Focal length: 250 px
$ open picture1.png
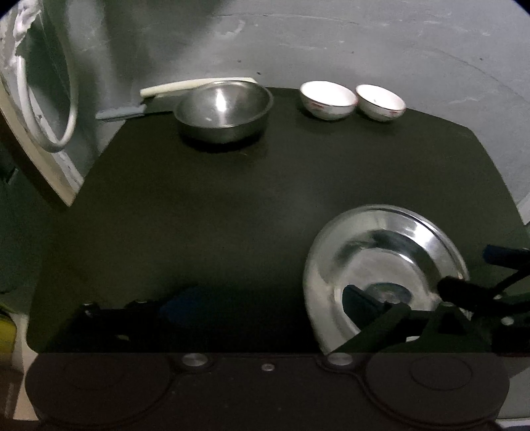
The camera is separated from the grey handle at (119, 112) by 34 cm.
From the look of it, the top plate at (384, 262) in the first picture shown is 21 cm from the camera.
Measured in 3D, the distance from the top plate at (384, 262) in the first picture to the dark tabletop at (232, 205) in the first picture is 16 cm.
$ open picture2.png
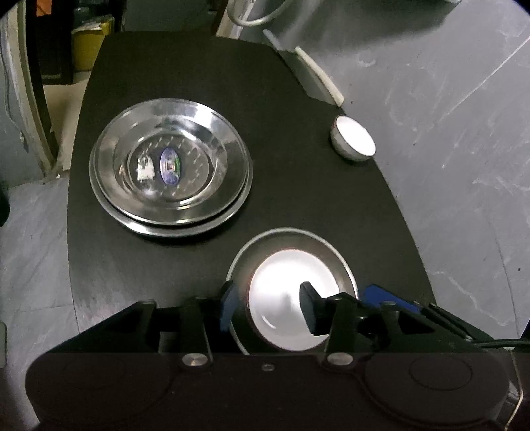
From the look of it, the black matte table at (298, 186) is 31 cm from the camera.
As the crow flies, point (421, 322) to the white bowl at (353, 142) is 34 cm.
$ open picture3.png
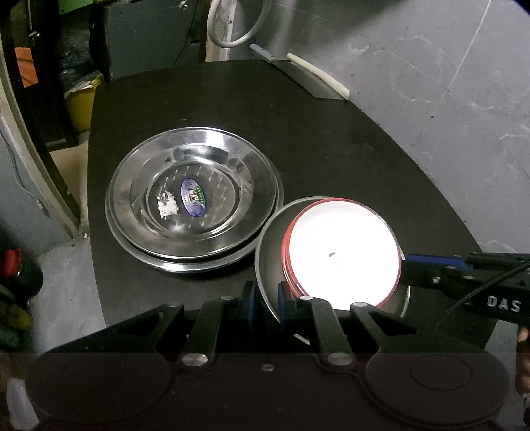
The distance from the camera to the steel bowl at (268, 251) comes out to 18 cm.
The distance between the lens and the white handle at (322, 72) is 46 cm.
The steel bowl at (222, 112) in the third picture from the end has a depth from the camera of 31 cm.
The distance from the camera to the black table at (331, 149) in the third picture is 33 cm.
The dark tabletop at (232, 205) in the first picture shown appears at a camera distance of 26 cm.
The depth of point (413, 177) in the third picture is 34 cm.
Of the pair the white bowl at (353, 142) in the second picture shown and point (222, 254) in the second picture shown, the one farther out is the white bowl at (353, 142) in the second picture shown.
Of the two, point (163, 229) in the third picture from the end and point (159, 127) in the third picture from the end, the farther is point (159, 127) in the third picture from the end.
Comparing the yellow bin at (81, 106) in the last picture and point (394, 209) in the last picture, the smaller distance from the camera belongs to point (394, 209) in the last picture.
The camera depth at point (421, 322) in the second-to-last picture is 8 cm.
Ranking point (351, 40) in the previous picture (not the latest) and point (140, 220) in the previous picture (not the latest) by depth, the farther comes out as point (351, 40) in the previous picture (not the latest).
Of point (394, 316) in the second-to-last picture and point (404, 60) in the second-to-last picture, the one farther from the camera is point (404, 60) in the second-to-last picture.
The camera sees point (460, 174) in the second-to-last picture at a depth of 29 cm.
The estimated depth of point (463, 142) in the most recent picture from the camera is 28 cm.
